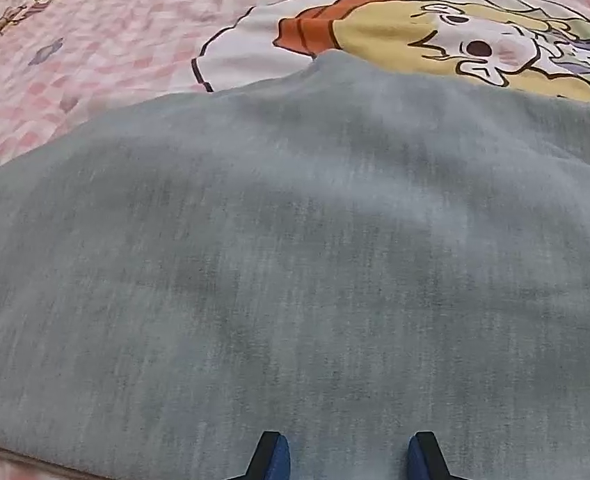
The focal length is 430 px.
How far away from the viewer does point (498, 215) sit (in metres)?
0.144

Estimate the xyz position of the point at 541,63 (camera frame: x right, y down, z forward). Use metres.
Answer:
(0.151, -0.124, 0.229)

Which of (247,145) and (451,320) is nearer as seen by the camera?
(451,320)

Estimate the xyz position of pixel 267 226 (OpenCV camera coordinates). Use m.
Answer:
(-0.010, -0.005, 0.160)

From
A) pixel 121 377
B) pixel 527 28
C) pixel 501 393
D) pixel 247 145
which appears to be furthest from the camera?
pixel 527 28

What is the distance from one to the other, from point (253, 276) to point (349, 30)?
21.1 cm

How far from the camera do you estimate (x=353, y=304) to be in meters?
0.136

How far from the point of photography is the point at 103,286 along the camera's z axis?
164 mm

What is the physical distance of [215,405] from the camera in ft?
0.408

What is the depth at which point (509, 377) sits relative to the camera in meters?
0.112

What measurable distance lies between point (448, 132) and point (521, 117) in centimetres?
3.9

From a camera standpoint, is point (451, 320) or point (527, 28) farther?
point (527, 28)

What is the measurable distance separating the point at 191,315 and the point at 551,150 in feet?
0.527

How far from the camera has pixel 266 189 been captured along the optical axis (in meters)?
0.167

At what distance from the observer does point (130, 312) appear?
0.504 feet

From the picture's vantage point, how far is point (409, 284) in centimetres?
13.5

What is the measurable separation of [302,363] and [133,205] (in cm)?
10.7

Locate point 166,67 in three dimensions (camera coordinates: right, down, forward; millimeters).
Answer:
(-98, -132, 296)

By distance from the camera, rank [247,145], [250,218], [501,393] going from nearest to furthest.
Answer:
[501,393] < [250,218] < [247,145]

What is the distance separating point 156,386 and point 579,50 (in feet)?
1.118

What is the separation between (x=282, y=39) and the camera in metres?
0.291

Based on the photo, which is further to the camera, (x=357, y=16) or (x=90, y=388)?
(x=357, y=16)

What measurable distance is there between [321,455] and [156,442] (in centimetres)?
5.4
